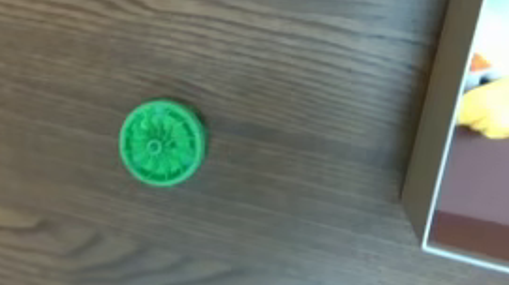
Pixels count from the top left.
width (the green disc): 51 mm
